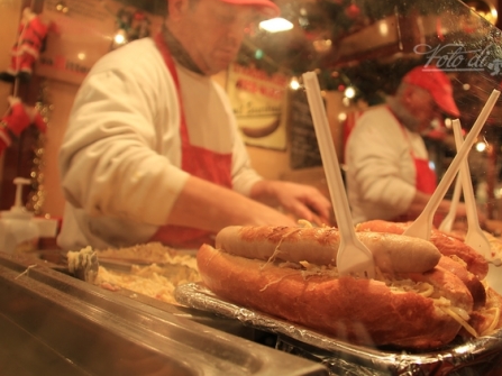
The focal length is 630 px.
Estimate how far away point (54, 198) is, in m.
1.962
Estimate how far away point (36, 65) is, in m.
1.959
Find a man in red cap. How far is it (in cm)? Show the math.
Pixel: (398, 149)
Endpoints: (371, 219), (429, 67)
Span in the image = sqrt((429 - 371)^2 + (219 - 67)^2) = 163 px
Real span: about 62.0 cm
Distance = focal length * real span / span in the image = 630 * 62.0 / 163 = 239.6 cm
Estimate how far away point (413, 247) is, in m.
0.976
